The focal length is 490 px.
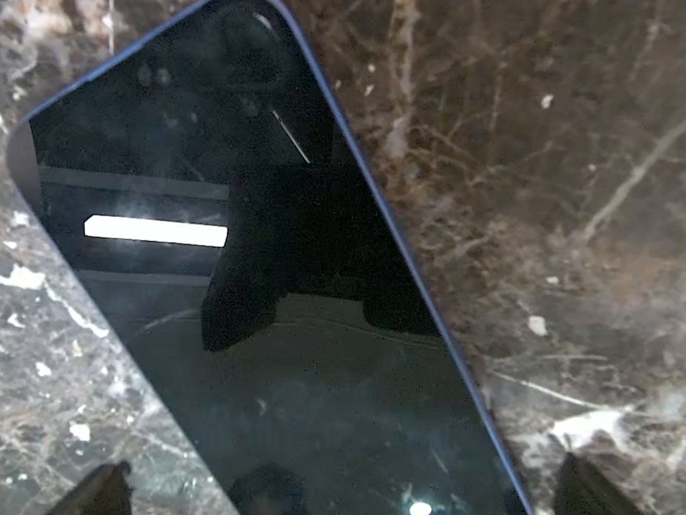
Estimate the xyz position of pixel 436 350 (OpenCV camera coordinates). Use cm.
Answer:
(2.3, 2.0, 12.2)

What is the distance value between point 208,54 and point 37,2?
1.53 inches

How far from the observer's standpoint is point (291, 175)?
0.107 meters

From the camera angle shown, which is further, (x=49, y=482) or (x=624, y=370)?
(x=49, y=482)

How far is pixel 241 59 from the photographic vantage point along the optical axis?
9.9cm

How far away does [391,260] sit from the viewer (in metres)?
0.114

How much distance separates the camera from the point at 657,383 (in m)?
0.122

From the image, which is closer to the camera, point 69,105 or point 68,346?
point 69,105

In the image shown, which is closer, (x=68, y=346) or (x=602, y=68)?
(x=602, y=68)

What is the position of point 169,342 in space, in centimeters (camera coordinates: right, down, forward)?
(-4.4, 1.9, 12.7)

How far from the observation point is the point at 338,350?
12.4cm

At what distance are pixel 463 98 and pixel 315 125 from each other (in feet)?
0.104

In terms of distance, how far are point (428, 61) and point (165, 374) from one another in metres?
0.097

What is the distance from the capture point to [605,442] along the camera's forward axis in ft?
0.424

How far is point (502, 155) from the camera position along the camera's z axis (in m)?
0.105

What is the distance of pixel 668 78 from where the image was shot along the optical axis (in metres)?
0.097
